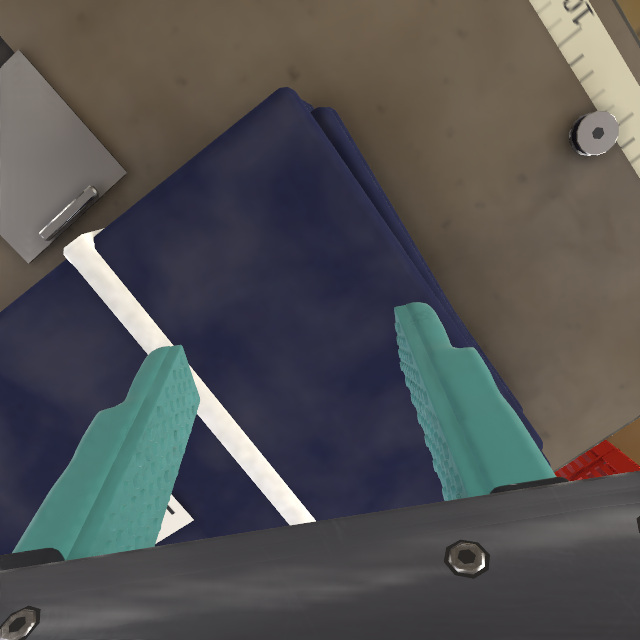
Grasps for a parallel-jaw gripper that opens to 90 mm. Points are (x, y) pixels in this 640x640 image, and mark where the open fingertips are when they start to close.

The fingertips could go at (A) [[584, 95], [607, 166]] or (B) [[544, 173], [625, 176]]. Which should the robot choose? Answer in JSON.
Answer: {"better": "A", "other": "misses"}

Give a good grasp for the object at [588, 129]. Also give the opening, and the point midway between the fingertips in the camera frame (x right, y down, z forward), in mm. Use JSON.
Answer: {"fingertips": [[589, 178], [590, 88]], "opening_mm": 43, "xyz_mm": [137, -94, 264]}

